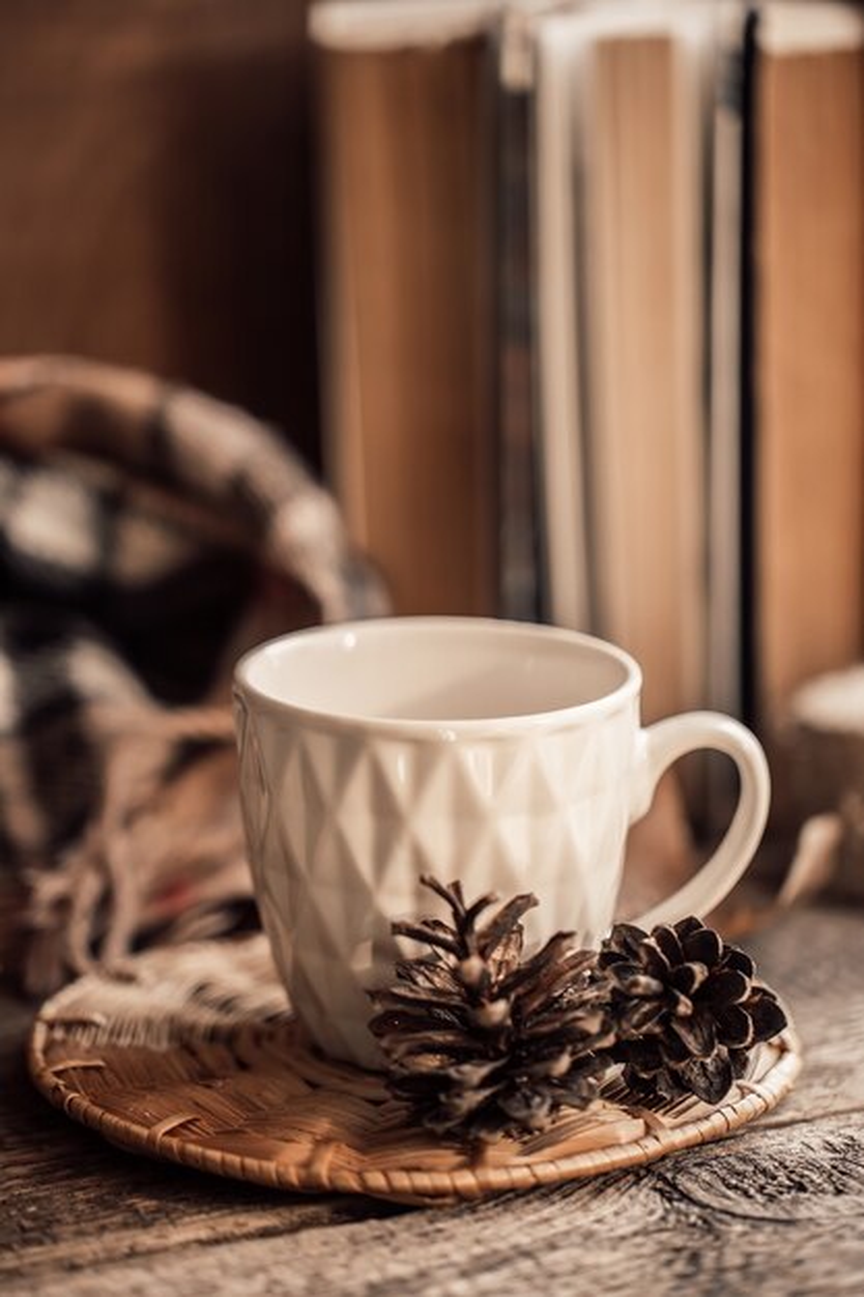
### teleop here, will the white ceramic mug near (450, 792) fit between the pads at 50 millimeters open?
No.

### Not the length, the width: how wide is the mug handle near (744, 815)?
31 millimeters.

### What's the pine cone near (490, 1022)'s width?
48 millimeters.

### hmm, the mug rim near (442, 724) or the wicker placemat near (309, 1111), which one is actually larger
The wicker placemat.

